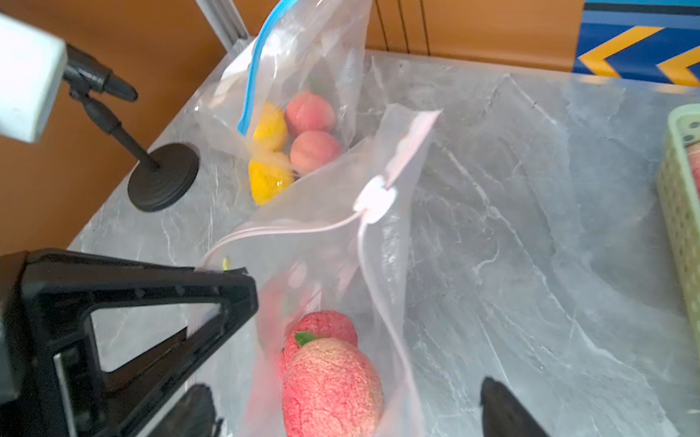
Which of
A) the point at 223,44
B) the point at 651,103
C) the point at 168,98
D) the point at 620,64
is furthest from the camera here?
the point at 223,44

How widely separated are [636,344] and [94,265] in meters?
0.397

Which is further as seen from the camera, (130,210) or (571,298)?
(130,210)

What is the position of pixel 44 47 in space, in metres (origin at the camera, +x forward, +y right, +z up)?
(0.117, -0.093, 0.049)

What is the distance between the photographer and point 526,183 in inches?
17.58

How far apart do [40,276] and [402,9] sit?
1.874 ft

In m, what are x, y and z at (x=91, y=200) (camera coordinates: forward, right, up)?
(0.657, -0.421, 0.031)

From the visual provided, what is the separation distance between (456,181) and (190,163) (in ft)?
1.279

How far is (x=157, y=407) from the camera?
0.481ft

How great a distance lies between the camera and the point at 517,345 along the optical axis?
0.376 metres

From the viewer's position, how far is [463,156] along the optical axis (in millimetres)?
487

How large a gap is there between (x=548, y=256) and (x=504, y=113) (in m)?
0.185

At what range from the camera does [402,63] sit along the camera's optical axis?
60.2 cm

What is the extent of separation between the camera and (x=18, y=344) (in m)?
0.107

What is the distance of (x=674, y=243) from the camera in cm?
36.8

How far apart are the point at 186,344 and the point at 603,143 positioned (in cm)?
46.1

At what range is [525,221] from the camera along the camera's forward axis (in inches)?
16.74

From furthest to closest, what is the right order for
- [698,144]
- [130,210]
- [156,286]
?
[130,210]
[698,144]
[156,286]

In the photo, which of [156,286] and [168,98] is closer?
[156,286]

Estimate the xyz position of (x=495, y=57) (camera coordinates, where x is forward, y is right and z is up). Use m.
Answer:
(0.566, 0.210, 0.219)

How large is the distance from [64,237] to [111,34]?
307 mm

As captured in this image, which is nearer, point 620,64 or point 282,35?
point 282,35

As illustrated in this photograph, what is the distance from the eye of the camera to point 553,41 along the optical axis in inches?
19.85
